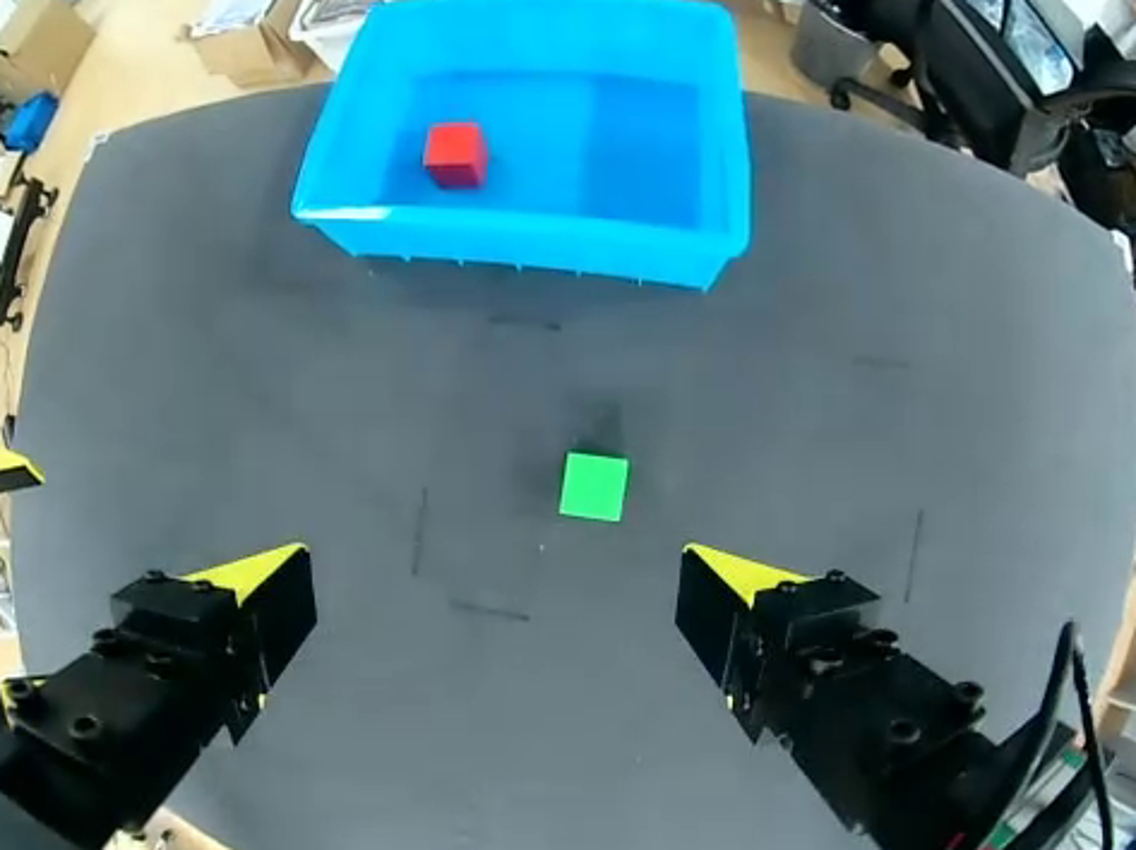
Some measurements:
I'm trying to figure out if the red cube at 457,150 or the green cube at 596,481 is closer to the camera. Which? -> The green cube, by the look of it.
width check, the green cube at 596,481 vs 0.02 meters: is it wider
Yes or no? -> Yes
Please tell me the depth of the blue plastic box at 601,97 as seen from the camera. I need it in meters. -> 0.293 meters, roughly.
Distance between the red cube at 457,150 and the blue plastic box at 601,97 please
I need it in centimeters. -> Best guess: 10.6 centimeters.
